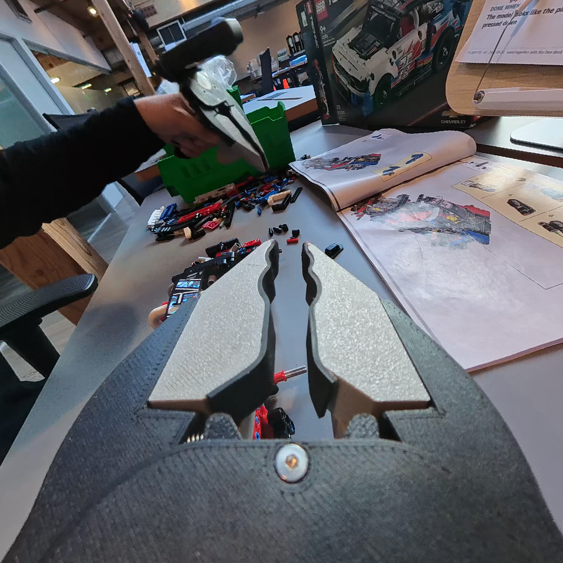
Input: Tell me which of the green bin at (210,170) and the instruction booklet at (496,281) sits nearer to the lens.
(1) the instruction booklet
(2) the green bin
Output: (1) the instruction booklet
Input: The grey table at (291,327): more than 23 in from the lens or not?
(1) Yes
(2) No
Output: (2) No
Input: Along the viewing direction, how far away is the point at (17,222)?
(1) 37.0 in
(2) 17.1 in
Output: (2) 17.1 in
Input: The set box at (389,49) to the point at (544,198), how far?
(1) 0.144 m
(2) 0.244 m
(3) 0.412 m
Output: (3) 0.412 m
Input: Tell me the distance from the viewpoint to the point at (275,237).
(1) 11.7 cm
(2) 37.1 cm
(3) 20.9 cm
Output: (2) 37.1 cm
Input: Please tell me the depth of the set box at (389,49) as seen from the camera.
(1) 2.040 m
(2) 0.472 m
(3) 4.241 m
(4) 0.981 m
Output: (2) 0.472 m
